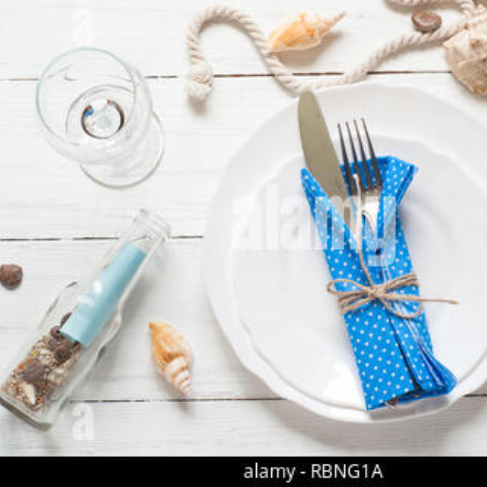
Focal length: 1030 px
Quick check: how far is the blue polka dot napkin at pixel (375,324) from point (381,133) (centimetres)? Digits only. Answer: 14.5
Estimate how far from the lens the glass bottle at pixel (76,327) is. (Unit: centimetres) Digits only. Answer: 74.9
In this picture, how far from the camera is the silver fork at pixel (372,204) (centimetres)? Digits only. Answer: 77.6
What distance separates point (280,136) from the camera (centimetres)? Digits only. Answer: 77.9
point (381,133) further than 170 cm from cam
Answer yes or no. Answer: no
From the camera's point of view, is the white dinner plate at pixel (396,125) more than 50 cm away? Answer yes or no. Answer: yes
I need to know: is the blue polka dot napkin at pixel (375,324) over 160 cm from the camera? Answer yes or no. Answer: no
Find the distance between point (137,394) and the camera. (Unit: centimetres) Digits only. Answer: 79.4
